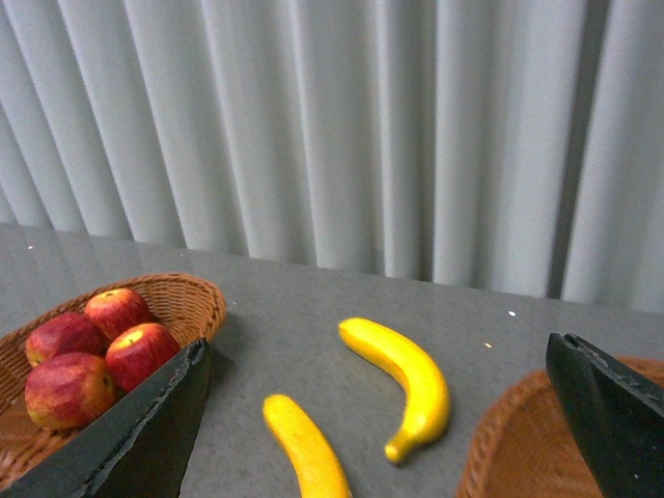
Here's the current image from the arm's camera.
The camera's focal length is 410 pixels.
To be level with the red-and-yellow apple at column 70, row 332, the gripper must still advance 25.5 cm.
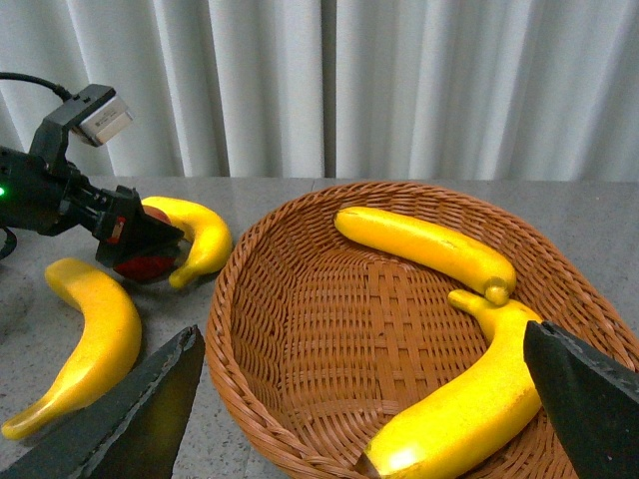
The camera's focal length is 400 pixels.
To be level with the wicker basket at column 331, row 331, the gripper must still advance 15.9 cm.
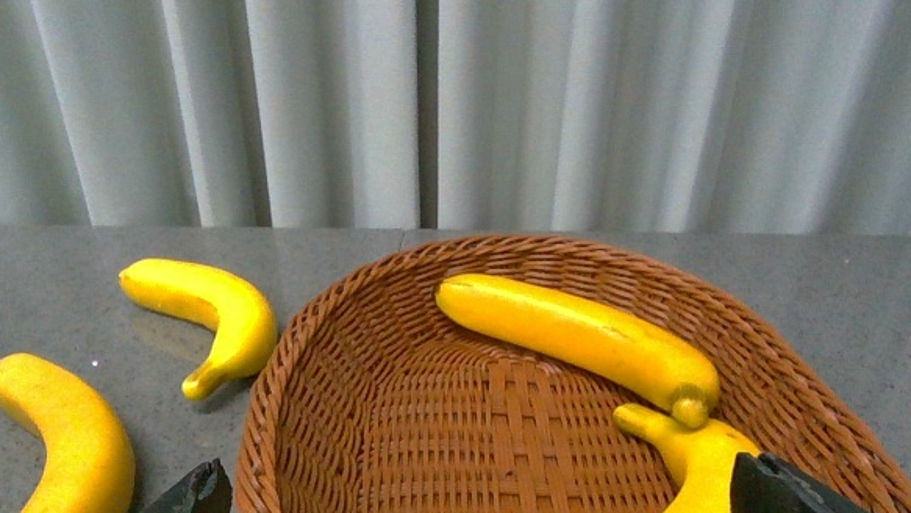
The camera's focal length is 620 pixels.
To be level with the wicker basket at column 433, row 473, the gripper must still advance 15.8 cm.
